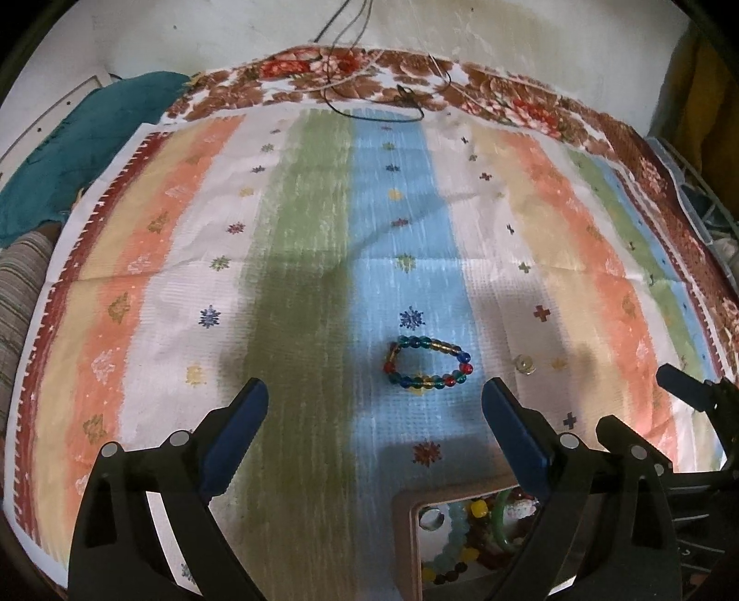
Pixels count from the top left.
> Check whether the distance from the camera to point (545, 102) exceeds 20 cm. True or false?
True.
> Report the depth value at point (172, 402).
18.3 cm.
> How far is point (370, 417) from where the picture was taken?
20.2 cm.
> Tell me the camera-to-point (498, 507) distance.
15.5 cm.
